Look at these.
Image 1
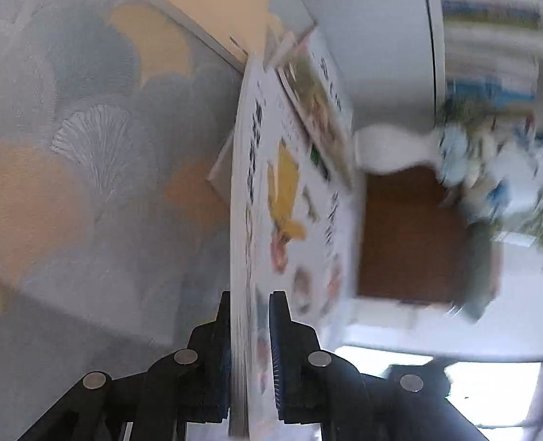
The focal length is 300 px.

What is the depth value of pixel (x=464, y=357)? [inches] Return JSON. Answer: {"result_in": 56.5}
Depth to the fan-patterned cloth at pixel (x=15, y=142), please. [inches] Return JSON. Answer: {"result_in": 2.7}
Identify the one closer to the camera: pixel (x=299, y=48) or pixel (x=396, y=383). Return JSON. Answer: {"result": "pixel (x=396, y=383)"}
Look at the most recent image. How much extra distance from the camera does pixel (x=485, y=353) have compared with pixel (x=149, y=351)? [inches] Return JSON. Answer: {"result_in": 48.5}
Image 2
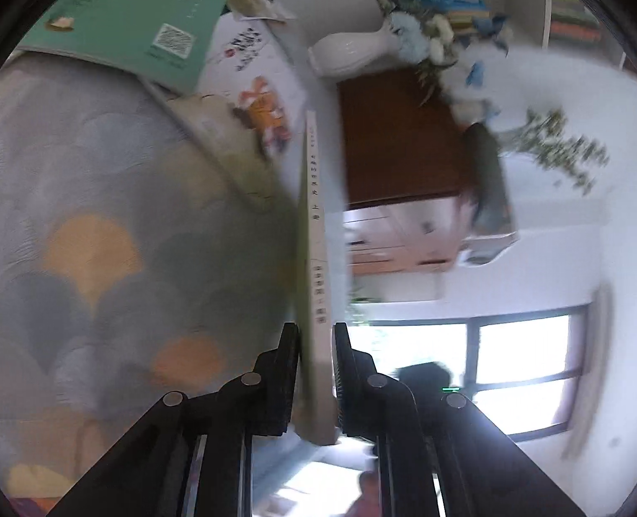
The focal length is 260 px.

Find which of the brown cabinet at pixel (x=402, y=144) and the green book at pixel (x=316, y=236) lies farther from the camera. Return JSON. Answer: {"result": "brown cabinet"}
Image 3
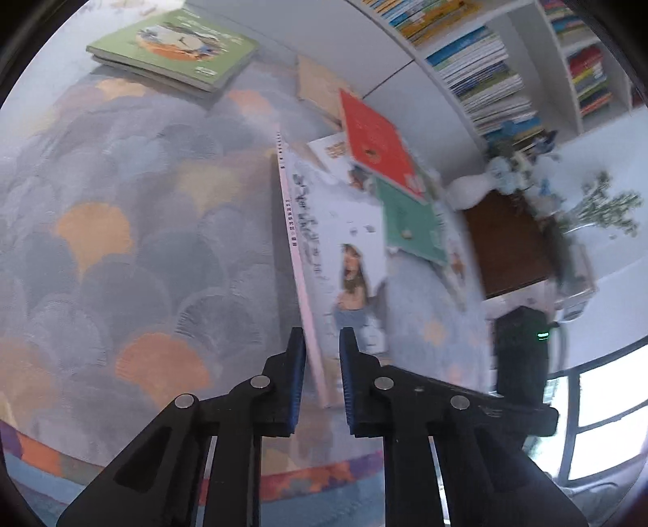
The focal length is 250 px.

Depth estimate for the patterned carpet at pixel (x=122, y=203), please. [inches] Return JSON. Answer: {"result_in": 4.2}
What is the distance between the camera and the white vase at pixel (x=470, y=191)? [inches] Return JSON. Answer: {"result_in": 22.6}
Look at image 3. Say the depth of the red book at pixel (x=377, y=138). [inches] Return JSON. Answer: {"result_in": 13.6}
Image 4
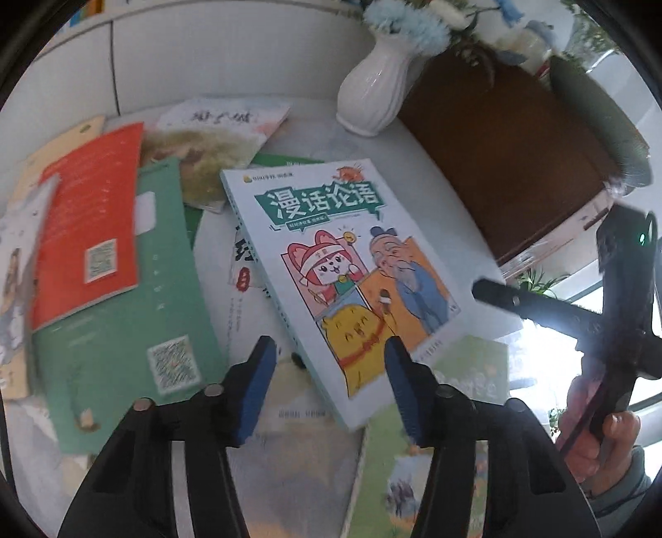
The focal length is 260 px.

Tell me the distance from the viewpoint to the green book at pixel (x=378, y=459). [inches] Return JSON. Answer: {"result_in": 5.6}
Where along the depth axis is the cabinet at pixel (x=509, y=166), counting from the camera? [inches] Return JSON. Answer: {"result_in": 10.5}
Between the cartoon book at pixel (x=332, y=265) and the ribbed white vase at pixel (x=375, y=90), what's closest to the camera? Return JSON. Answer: {"result": "cartoon book"}
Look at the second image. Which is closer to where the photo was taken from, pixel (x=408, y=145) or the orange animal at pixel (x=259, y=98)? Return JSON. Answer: {"result": "orange animal at pixel (x=259, y=98)"}
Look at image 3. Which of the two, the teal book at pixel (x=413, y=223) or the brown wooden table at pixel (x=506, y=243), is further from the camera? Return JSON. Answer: {"result": "brown wooden table"}
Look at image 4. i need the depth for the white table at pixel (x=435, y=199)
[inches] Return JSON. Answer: {"result_in": 12.7}
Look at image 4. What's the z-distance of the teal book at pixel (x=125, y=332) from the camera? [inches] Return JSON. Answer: {"result_in": 4.7}
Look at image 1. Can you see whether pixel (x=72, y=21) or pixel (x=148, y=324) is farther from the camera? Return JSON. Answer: {"result": "pixel (x=148, y=324)"}
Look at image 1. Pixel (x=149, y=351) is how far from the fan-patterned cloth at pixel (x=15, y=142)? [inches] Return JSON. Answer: {"result_in": 4.5}
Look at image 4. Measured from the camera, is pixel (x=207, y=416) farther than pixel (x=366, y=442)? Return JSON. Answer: {"result": false}
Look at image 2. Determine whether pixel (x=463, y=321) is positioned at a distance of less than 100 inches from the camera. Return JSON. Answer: {"result": true}
